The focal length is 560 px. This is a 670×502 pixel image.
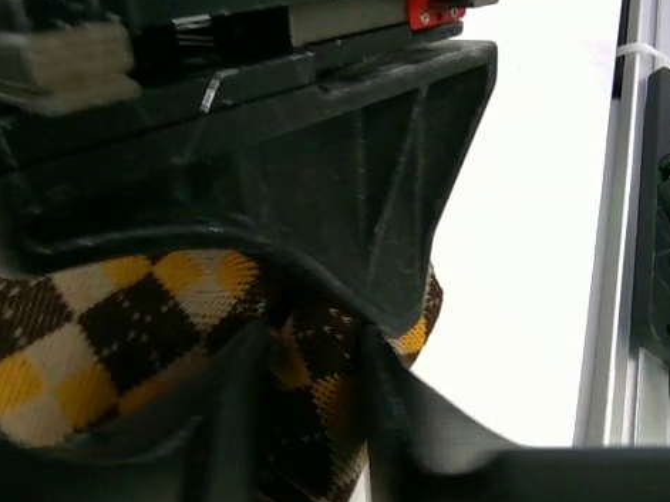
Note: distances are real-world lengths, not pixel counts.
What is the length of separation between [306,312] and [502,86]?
0.191m

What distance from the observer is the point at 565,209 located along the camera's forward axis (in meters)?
0.272

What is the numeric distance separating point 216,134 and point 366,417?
90 millimetres

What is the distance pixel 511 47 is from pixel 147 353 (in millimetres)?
250

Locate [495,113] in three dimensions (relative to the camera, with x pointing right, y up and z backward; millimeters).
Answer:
(78, 66, -270)

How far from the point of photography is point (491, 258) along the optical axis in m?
0.234

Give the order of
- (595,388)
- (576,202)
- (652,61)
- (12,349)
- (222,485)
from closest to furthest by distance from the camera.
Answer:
(222,485)
(12,349)
(595,388)
(576,202)
(652,61)

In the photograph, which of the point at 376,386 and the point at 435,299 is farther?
the point at 435,299

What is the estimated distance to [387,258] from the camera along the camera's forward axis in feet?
0.429

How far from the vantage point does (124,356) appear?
0.139 m

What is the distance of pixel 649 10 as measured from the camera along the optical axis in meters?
0.397

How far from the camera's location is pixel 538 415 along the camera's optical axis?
217 millimetres

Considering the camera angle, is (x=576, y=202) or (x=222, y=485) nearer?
(x=222, y=485)

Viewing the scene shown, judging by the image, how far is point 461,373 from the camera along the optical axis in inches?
8.08

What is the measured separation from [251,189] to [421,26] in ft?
0.155

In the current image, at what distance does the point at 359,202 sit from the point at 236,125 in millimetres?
45

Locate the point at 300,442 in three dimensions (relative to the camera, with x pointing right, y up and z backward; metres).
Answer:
(-0.008, -0.047, -0.135)

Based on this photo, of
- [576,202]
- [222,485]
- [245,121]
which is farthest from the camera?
[576,202]

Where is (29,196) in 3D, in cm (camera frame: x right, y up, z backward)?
(-3.1, 0.5, -5.6)

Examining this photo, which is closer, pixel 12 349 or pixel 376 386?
pixel 376 386

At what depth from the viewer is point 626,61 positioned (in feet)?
1.184

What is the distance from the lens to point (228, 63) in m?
0.071

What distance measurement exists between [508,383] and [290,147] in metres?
0.161
